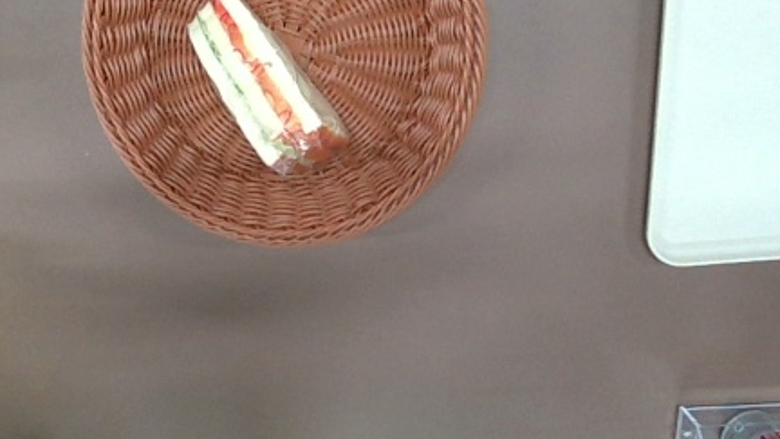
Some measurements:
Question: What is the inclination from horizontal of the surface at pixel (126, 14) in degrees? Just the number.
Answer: 60

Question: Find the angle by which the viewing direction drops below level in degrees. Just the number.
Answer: 72

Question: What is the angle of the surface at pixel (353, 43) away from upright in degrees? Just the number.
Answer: 87

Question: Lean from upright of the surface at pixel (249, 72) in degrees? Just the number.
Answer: 48

